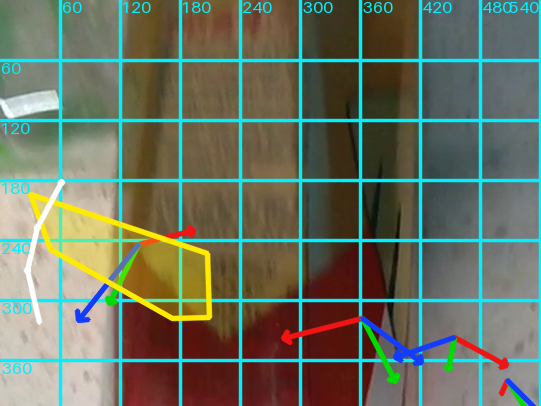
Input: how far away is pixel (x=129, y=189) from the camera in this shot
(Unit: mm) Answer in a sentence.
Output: It's 121 mm away.
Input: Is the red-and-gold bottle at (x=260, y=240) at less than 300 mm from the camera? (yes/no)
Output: yes
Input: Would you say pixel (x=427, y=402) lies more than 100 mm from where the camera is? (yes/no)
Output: yes
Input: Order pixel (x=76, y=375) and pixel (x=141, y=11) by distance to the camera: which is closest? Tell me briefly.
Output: Should be pixel (x=141, y=11).
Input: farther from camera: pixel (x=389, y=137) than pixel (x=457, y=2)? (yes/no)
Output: no
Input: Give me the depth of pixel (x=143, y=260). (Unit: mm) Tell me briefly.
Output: Roughly 118 mm.
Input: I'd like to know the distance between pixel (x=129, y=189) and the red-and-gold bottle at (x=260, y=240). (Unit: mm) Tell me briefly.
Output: Around 29 mm, point to point.
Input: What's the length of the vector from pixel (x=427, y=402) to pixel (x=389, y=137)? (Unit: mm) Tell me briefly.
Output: About 84 mm apart.
